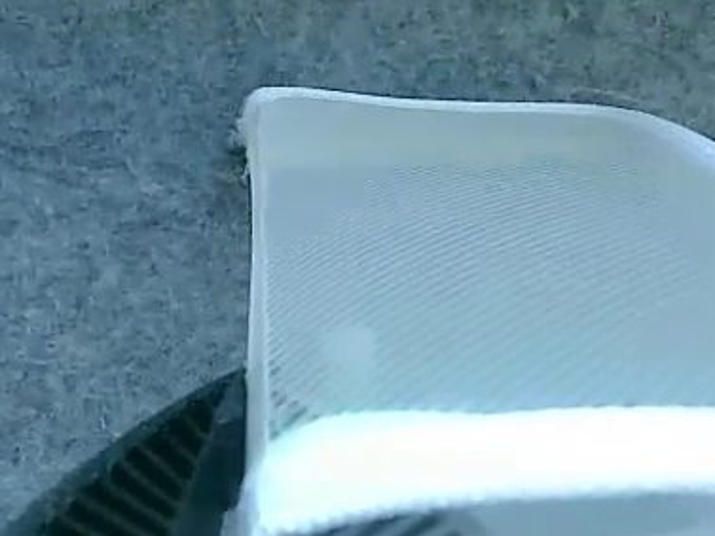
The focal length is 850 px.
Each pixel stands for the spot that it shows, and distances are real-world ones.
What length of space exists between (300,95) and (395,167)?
4.3cm

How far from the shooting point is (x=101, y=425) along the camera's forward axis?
268 millimetres

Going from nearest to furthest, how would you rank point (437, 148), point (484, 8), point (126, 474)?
1. point (126, 474)
2. point (437, 148)
3. point (484, 8)

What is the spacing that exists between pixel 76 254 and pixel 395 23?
0.427ft

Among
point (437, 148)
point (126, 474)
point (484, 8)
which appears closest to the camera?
point (126, 474)

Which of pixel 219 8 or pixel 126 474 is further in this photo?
pixel 219 8

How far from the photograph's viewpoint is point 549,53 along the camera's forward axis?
0.290 metres

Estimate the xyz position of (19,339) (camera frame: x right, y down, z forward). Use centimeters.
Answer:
(-10.9, 2.3, 26.9)

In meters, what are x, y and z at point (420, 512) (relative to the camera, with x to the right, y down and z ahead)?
(0.007, 0.028, 0.099)

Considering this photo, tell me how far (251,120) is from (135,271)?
6.3 centimetres

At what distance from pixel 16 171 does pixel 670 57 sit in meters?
0.218

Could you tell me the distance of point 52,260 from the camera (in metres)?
0.273

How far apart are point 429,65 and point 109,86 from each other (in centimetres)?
10.7

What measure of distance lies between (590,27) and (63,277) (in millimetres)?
191

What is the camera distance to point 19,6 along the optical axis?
282 millimetres

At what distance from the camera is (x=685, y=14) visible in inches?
11.60

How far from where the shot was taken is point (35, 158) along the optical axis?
0.276m

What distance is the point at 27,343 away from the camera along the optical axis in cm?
26.9

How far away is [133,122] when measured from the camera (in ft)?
0.917

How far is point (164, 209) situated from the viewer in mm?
277

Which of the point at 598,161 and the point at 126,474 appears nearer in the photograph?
the point at 126,474

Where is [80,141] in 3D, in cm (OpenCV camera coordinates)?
(-9.2, -4.2, 27.8)

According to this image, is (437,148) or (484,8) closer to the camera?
(437,148)
